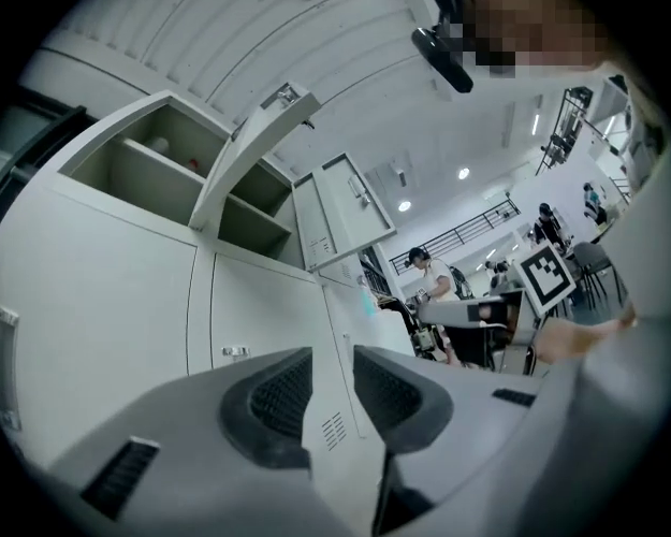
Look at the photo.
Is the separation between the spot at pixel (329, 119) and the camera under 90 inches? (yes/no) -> yes
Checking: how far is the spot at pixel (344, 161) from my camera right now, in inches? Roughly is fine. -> I'd estimate 22 inches.
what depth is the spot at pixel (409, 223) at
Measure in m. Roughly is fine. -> The camera is 6.59 meters from the spot at pixel (409, 223).
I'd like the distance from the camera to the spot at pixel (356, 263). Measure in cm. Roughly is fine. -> The camera is 86 centimeters from the spot at pixel (356, 263).
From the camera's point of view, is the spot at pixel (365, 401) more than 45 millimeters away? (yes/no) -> yes
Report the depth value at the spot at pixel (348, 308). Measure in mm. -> It's 540 millimeters away.
